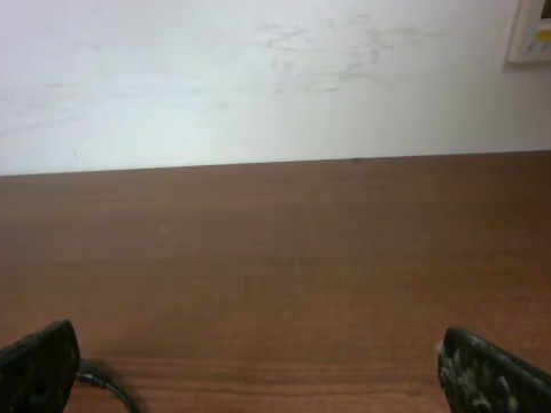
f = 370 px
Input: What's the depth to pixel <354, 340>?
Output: 12.0 inches from the camera.
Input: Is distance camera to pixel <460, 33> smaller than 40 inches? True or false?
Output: True.
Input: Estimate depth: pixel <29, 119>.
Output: 23.1 inches.
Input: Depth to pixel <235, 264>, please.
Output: Somewhere near 15.6 inches.
